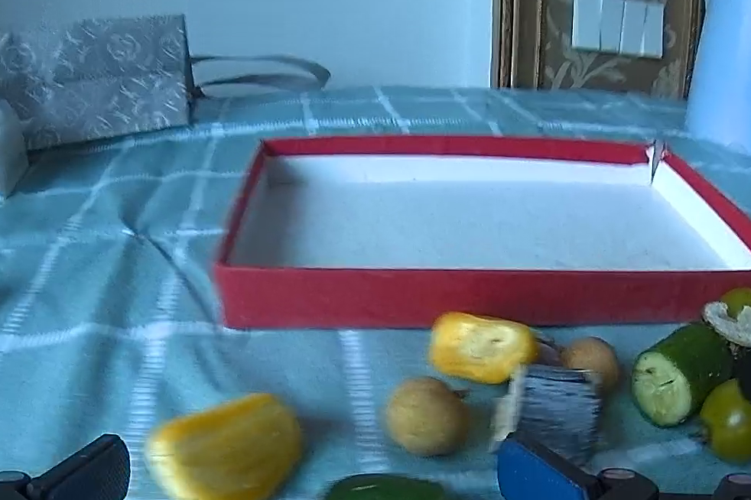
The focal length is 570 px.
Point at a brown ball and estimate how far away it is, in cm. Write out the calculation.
Position in the image: (427, 415)
Opposite edges: (427, 377), (427, 457)
Span in pixels = 457 - 377 = 80 px
Actual span ≈ 2.8 cm
Depth = focal length * actual span / span in pixels = 570 * 2.8 / 80 = 19.9 cm
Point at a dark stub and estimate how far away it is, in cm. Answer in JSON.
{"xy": [555, 415], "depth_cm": 17.6}
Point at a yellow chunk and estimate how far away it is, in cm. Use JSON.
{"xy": [226, 453], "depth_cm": 17.8}
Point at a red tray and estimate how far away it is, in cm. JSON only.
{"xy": [498, 291], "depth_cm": 25.2}
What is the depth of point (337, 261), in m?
0.313
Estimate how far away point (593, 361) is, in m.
0.208
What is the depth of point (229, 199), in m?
0.404
